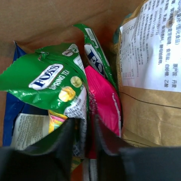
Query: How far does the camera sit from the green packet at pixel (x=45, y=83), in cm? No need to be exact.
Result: 11 cm
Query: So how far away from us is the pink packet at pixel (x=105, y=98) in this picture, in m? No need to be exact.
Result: 0.14 m
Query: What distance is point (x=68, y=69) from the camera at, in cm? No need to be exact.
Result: 13 cm
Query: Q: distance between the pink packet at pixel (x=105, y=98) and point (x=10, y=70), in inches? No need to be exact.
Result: 3 in
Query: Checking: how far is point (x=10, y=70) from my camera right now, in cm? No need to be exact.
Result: 11 cm
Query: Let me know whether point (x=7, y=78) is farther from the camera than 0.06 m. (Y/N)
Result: Y
